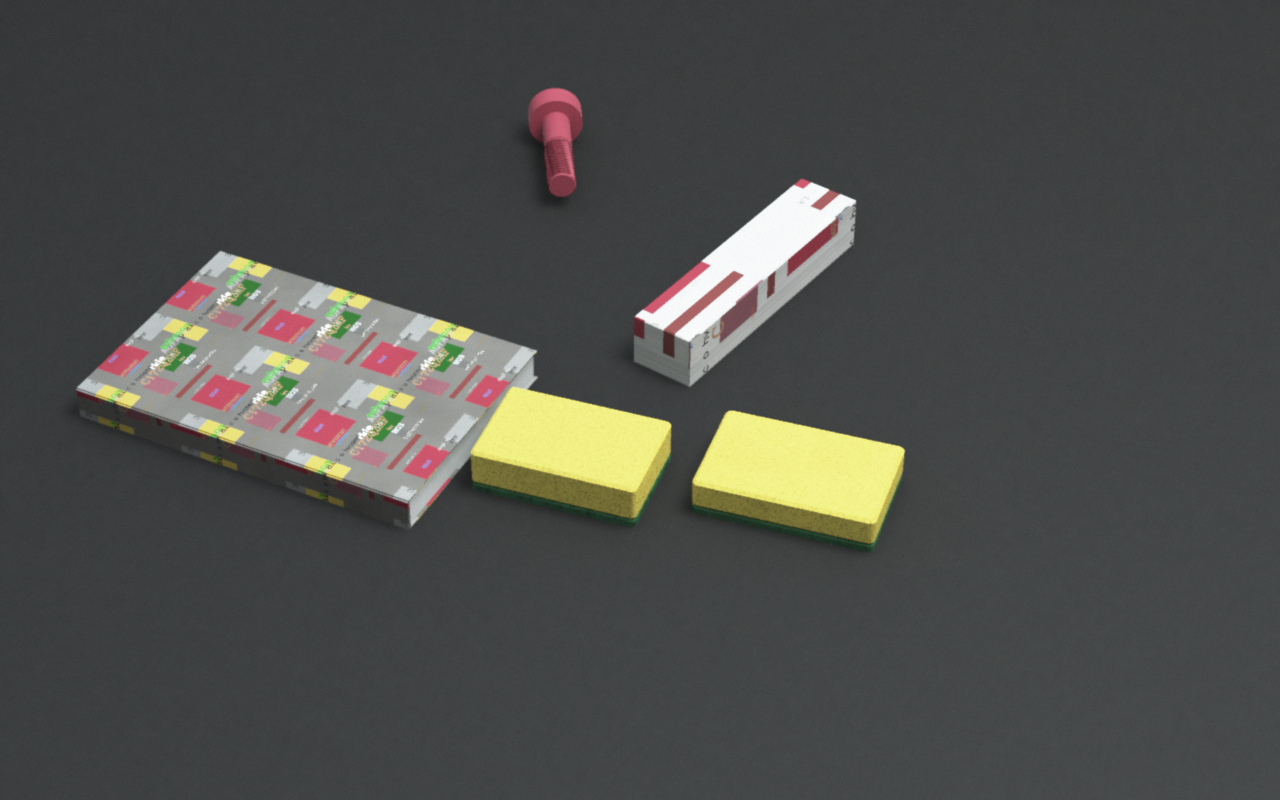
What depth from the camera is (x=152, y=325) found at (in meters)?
1.755

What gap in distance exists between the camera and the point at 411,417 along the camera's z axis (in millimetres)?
1685

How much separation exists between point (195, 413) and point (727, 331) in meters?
0.341

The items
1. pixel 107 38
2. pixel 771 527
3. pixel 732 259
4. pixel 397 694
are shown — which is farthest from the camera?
pixel 107 38

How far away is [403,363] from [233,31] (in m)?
0.461

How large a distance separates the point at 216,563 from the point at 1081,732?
0.510 metres

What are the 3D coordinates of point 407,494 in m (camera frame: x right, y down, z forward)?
(-0.138, 0.056, 1.629)

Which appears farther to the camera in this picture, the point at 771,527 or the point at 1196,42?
the point at 1196,42

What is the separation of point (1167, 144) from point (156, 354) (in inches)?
28.98

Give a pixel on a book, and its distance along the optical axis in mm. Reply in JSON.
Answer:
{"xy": [308, 387], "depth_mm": 1707}

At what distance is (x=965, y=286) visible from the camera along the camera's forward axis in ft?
6.003

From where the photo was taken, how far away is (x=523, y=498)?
5.430ft

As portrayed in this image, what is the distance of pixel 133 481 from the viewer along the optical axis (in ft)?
5.482

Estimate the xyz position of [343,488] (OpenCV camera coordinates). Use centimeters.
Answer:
(-17.7, 5.3, 164.4)

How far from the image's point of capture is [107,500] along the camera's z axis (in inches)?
65.25

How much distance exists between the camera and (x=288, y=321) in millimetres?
1759

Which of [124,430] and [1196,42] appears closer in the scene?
[124,430]

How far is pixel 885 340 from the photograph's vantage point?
5.852 feet
